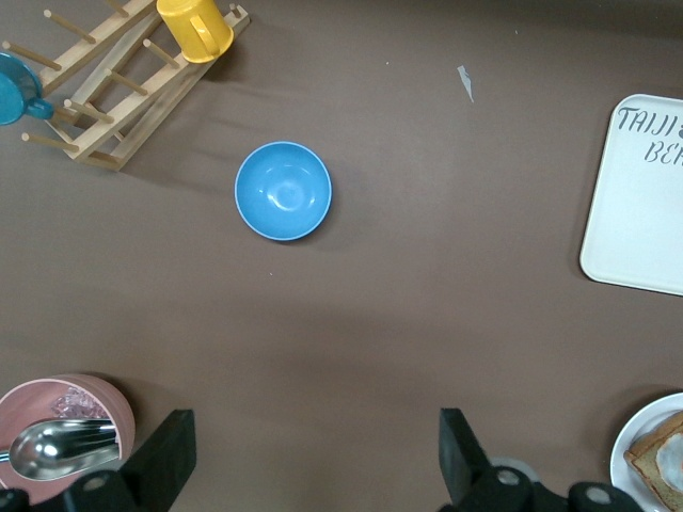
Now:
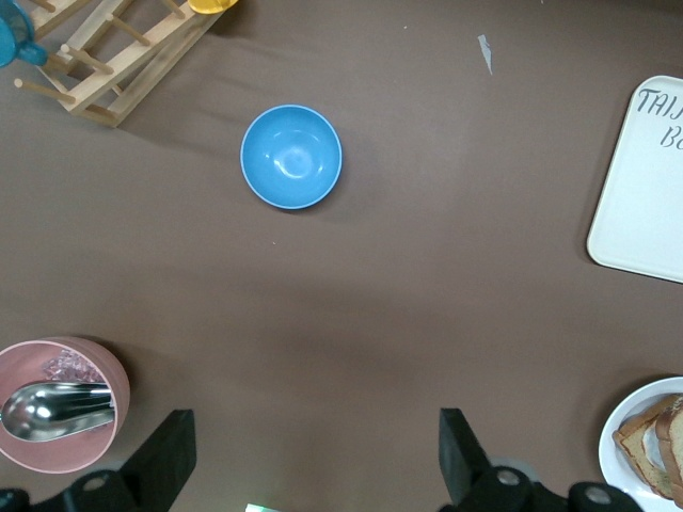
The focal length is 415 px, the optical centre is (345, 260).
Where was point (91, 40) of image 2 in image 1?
[94, 93]
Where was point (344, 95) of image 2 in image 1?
[332, 129]
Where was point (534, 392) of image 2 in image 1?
[539, 413]
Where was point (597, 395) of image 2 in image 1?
[604, 414]
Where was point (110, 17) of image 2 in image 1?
[109, 73]
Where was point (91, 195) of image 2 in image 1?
[96, 236]
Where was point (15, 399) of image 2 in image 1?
[23, 438]
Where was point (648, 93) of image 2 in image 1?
[627, 111]
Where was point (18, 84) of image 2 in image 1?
[25, 138]
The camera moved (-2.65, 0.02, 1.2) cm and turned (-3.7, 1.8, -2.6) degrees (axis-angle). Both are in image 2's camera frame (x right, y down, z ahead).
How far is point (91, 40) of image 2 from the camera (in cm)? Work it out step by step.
In image 1: (94, 93)
Lens distortion: small
With the camera's turn undone = (94, 93) rotated by (3.7, -1.8, 2.6) degrees = (77, 45)
Shift in x = 77 − 91 = -14 px
Pixels from centre = 77 − 345 = -268 px
Depth = (focal length × move right − pixels from centre × move ahead) / shift = (415 × (-2.65) − (-268) × 1.2) / (-14) = (-1099.75 − (-321.6)) / (-14) = -778.15 / (-14) = 55.6 cm
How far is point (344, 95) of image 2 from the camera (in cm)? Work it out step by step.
In image 1: (332, 129)
Lens distortion: small
With the camera's turn undone = (332, 129) rotated by (3.7, -1.8, 2.6) degrees = (325, 98)
Shift in x = 325 − 344 = -19 px
Pixels from centre = 325 − 345 = -20 px
Depth = (focal length × move right − pixels from centre × move ahead) / shift = (415 × (-2.65) − (-20) × 1.2) / (-19) = (-1099.75 − (-24)) / (-19) = -1075.75 / (-19) = 56.6 cm
